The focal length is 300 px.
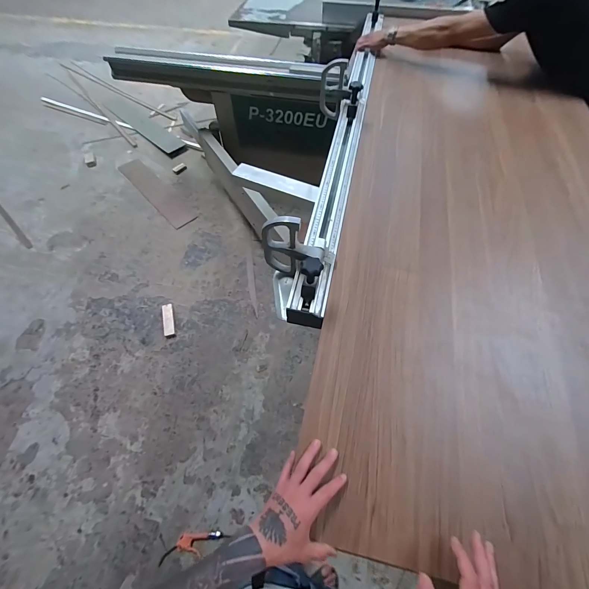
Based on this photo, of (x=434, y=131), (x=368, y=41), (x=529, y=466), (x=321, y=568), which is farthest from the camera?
(x=368, y=41)

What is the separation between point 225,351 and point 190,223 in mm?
967

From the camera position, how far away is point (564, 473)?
502 mm

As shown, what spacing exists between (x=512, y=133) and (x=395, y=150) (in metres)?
0.408

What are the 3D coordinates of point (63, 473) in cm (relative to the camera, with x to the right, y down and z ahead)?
(-94.2, 72.8, 121.2)

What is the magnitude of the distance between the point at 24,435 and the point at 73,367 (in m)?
0.321

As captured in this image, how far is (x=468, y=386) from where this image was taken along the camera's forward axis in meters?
0.579

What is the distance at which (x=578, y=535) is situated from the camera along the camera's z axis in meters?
0.460

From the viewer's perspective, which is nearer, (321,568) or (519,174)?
(519,174)

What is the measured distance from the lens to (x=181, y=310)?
165.4cm

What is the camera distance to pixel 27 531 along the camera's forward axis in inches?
43.48

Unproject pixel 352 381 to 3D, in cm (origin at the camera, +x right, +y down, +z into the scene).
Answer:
(11.5, 17.2, 58.6)

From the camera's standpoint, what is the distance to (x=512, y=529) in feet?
1.522

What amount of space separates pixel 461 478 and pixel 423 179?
750mm

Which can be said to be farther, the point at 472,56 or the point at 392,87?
the point at 472,56

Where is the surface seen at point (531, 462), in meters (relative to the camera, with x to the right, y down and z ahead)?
(0.405, 0.287, 0.510)

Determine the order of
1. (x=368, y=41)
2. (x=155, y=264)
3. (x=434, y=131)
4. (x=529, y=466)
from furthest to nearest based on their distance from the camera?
(x=155, y=264) > (x=368, y=41) > (x=434, y=131) > (x=529, y=466)

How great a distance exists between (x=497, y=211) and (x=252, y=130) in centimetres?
146.0

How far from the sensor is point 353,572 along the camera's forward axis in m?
1.105

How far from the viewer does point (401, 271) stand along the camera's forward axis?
2.373ft

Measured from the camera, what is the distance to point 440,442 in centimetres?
52.9

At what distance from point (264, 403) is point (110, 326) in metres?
0.925

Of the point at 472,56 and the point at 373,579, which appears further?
the point at 472,56
